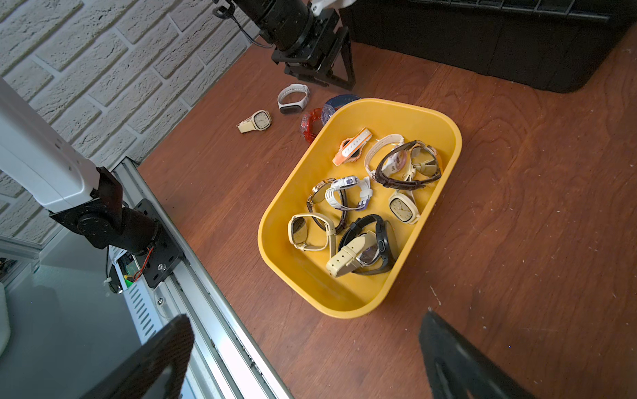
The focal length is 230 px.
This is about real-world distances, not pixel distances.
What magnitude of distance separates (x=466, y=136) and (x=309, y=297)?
0.932ft

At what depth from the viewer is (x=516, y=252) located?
248 millimetres

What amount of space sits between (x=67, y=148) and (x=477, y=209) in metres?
0.505

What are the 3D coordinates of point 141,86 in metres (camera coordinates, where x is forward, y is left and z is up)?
(0.561, 0.447, 0.267)

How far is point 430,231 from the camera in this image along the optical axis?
0.922 feet

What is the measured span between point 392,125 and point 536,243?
0.199 meters

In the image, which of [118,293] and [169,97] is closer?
[118,293]

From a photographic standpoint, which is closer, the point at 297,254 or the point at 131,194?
the point at 297,254

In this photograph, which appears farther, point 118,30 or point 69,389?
point 118,30

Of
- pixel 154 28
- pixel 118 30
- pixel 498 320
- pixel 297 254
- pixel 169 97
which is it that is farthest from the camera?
pixel 169 97

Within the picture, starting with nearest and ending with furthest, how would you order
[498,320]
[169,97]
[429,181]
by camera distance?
[498,320] → [429,181] → [169,97]

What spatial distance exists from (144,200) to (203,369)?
0.348 metres

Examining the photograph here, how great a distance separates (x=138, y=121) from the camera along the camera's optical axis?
0.583 metres

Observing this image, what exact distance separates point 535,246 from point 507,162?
97 millimetres

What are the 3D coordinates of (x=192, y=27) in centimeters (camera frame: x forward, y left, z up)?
(59.6, 33.6, 42.9)

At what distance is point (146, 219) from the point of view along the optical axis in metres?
0.402

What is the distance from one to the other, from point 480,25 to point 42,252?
93.5cm

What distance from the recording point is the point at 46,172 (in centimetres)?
25.8

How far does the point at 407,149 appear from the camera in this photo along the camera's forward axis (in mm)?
289

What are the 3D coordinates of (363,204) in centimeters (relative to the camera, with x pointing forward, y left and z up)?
(30.7, -5.9, -0.5)

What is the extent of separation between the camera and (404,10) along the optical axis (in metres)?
0.345

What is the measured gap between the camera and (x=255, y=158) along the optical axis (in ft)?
1.422

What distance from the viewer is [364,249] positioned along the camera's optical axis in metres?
0.253
